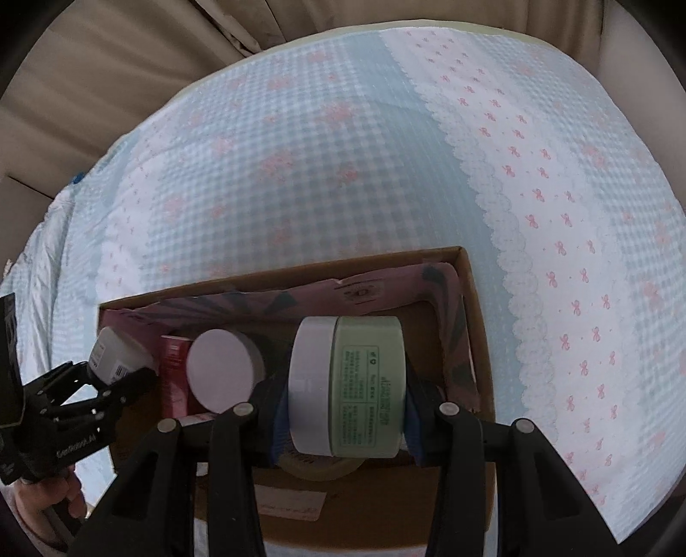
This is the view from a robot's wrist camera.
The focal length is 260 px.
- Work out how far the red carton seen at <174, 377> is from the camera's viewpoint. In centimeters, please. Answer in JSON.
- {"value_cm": 19.1}
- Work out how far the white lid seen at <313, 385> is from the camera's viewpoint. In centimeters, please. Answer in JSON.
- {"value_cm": 9.3}
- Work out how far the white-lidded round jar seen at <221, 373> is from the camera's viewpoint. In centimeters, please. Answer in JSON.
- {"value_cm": 17.4}
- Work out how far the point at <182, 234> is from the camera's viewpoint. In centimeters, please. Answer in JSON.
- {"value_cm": 27.9}
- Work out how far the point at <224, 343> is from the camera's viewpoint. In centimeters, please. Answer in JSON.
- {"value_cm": 17.7}
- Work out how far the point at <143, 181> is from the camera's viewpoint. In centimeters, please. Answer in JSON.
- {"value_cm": 33.8}
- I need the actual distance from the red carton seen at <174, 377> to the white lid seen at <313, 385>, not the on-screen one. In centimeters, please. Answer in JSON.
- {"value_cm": 17.5}
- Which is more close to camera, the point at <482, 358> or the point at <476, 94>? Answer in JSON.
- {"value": "point at <482, 358>"}
